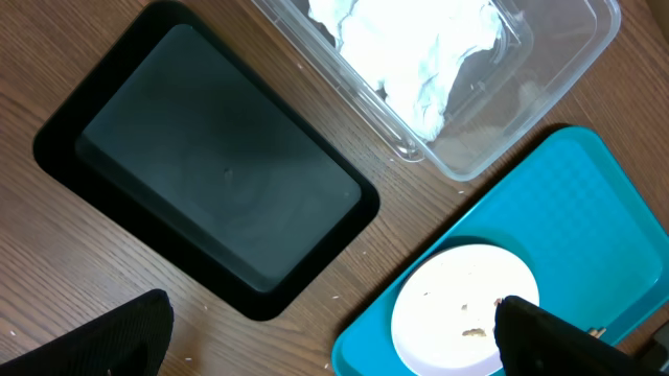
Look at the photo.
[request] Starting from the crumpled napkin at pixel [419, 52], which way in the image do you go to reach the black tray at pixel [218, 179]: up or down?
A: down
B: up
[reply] A
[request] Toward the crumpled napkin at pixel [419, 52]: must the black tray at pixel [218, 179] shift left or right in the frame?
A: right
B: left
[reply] A
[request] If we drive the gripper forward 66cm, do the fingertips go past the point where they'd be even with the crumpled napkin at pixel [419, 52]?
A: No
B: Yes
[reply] B
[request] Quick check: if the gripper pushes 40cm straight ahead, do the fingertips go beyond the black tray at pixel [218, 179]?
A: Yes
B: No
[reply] A
